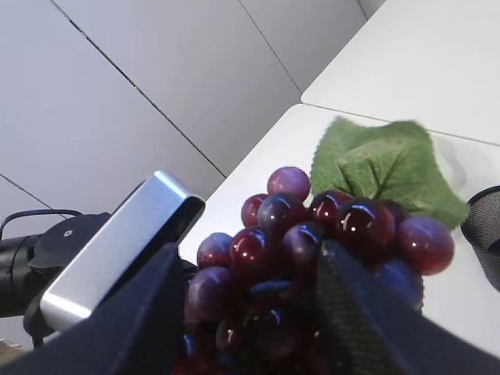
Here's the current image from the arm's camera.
Check whether the grape at column 416, row 249 lies right of the TCP.
(1) Yes
(2) No
Answer:
1
